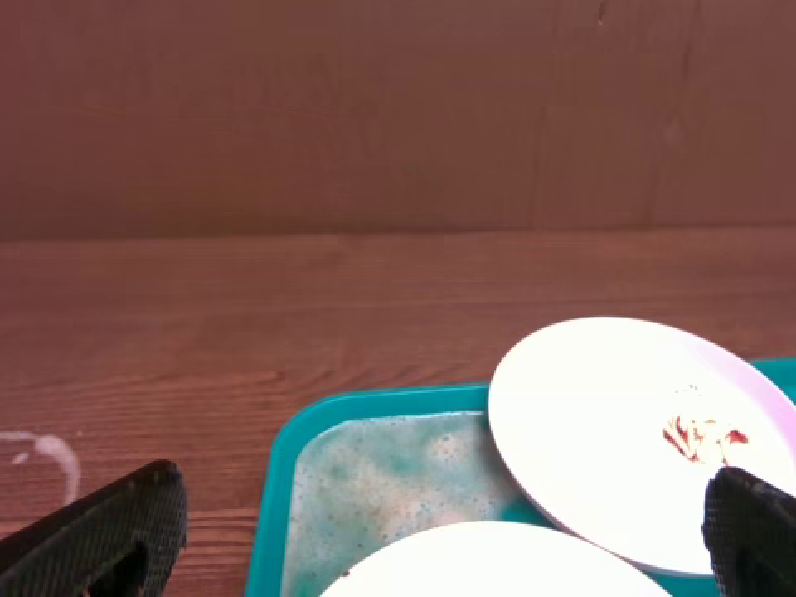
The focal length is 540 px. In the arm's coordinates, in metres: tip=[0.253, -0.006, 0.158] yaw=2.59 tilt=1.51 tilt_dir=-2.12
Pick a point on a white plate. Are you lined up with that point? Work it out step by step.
White plate: at (468, 558)
Where the gripper would land if lowered vertically: below the image
Offset right in the image ≈ 0.012 m
Offset up in the image ≈ 0.066 m
Image right, in the arm's axes = (cos(yaw), sin(yaw)) = (cos(2.59), sin(2.59)) = (-0.852, 0.524)
Image up, in the arm's axes = (-sin(yaw), cos(yaw)) = (-0.524, -0.852)
Move = offset right * image right + offset up * image up = 0.012 * (-0.852, 0.524) + 0.066 * (-0.524, -0.852) = (-0.045, -0.050) m
Target = tip + move = (0.253, -0.006) + (-0.045, -0.050) = (0.208, -0.056) m
Length of the move = sqrt((-0.045)^2 + (-0.050)^2) = 0.067 m
Lined up (within 0.02 m)? 0.067 >= 0.02, so no
